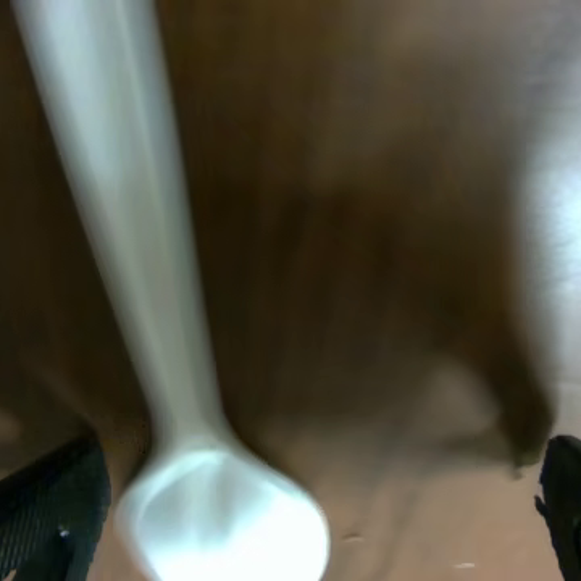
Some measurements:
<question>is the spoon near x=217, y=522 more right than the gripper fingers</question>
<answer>No</answer>
